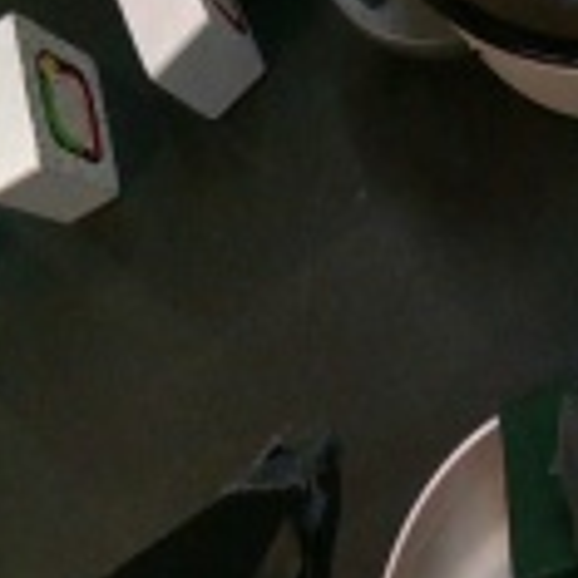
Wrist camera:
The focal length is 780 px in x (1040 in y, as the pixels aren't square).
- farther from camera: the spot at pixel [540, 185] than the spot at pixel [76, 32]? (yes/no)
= No.
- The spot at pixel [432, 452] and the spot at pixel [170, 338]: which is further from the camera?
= spot at pixel [170, 338]
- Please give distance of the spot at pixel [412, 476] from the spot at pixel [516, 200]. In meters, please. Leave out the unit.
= 0.064
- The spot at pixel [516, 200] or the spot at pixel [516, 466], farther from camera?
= spot at pixel [516, 200]
